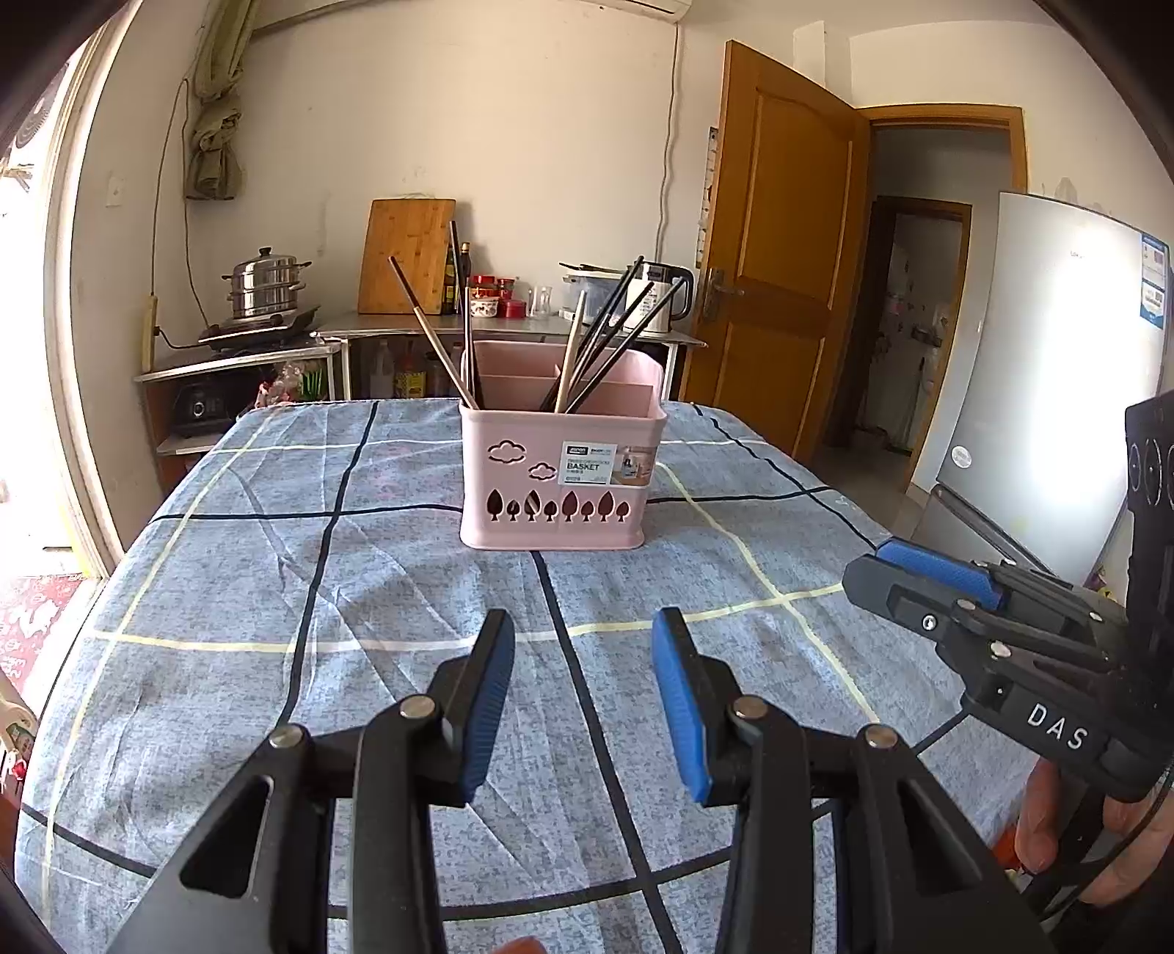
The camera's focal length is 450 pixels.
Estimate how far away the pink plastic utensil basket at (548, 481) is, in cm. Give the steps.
Actual size ≈ 13.7 cm
Edges: (463, 444), (656, 451)
Size in the image = √((656 - 463)² + (451 - 444)²) = 193 px
Depth = focal length · actual size / size in the image = 450 · 13.7 / 193 = 31.9 cm
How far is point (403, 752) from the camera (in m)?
0.063
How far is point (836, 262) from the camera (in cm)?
144.1
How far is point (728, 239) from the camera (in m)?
1.305
